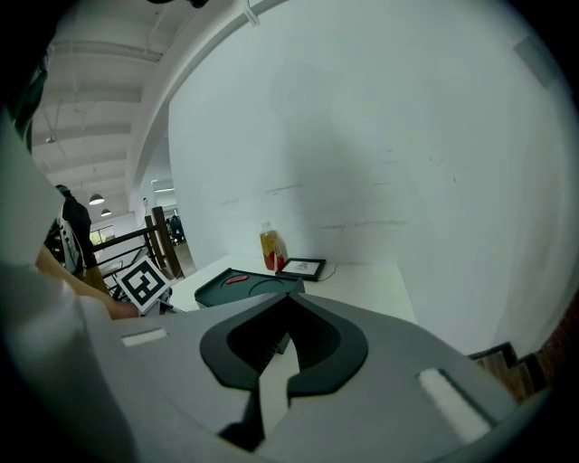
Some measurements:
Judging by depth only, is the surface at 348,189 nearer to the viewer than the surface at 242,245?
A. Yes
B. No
A
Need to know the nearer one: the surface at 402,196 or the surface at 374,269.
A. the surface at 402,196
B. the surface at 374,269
A
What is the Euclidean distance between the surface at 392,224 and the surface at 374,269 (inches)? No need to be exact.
6 in
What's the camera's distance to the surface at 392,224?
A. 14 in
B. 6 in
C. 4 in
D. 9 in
A
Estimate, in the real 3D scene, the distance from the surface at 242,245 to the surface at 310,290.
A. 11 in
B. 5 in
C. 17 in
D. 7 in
C
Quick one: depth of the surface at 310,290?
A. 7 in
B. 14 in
B
